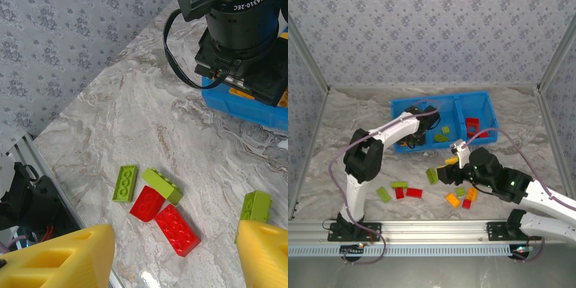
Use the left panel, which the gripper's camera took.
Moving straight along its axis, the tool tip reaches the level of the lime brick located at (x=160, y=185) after 21.1 centimetres.
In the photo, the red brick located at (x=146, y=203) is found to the left of the gripper.
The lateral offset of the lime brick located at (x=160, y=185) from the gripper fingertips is 1.7 centimetres left.
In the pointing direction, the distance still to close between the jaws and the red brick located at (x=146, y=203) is 20.5 centimetres.
